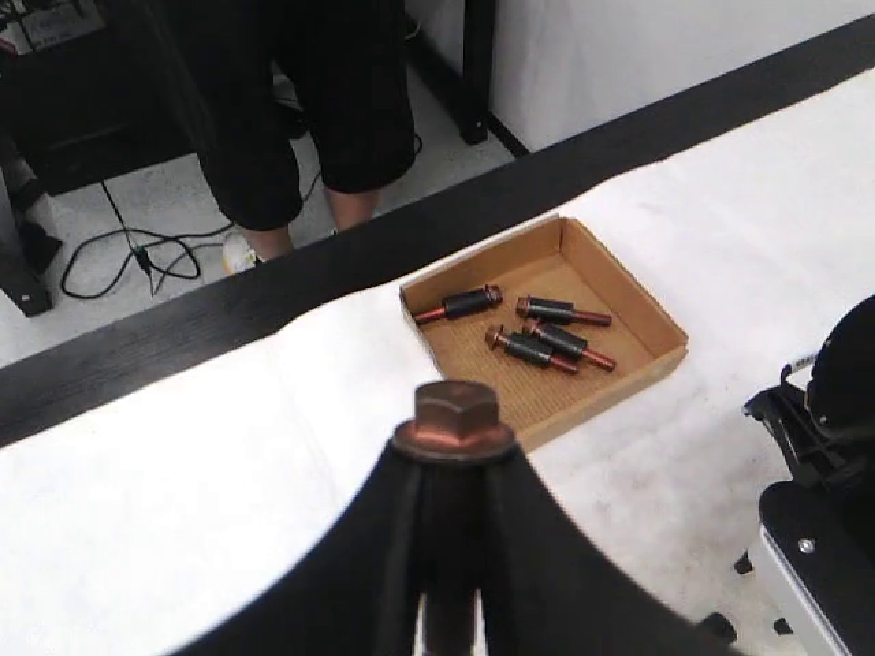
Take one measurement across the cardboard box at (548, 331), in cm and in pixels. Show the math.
Actual size ≈ 15.8 cm
Opposite edges: (498, 242), (596, 415)
Size in the image = √((596 − 498)² + (415 − 242)²) = 199 px
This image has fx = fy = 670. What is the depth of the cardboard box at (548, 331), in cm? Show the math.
Distance = focal length × actual size ÷ size in the image = 670 × 15.8 ÷ 199 = 53.2 cm
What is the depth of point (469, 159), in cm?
168.9
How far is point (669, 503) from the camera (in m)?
0.448
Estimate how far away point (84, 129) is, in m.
1.551
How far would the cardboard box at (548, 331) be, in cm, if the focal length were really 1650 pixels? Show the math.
Distance = focal length × actual size ÷ size in the image = 1650 × 15.8 ÷ 199 = 131.0 cm
